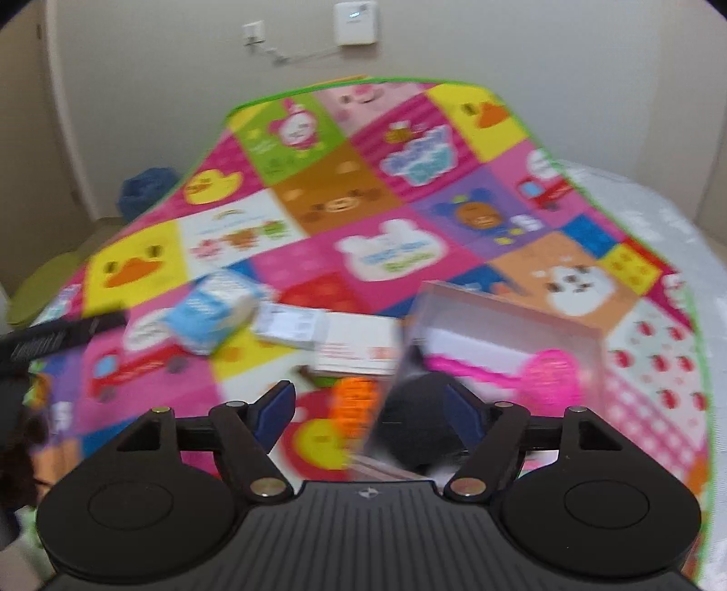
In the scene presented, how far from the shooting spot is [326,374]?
0.335 metres

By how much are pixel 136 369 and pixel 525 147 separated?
788 millimetres

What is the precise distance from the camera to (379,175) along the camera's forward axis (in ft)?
2.078

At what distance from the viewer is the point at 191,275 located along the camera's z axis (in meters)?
0.464

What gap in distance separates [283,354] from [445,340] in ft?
0.591

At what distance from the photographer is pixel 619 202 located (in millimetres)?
690

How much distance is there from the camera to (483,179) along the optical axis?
2.004ft

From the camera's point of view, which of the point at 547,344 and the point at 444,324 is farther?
the point at 444,324

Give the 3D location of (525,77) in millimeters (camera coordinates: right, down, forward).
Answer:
(507, -750, 840)

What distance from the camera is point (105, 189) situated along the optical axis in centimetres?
156.4

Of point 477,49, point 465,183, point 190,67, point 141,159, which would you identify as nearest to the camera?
point 465,183

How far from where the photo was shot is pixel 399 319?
0.394m

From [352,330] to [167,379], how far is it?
0.221 m

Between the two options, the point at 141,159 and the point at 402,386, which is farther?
the point at 141,159

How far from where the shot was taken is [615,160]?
0.908 m

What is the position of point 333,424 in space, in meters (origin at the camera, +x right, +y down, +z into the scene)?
(-0.035, 0.110, 0.300)

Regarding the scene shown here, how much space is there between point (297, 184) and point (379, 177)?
0.164 meters

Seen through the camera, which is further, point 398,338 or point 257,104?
point 257,104

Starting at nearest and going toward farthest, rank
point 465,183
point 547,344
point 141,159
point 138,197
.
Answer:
point 547,344 < point 465,183 < point 138,197 < point 141,159

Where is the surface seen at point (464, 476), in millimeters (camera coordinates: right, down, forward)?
(19, 34, 59)

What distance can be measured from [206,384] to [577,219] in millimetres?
665

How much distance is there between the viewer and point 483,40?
79.4 centimetres

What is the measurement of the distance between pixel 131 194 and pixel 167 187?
0.874 ft
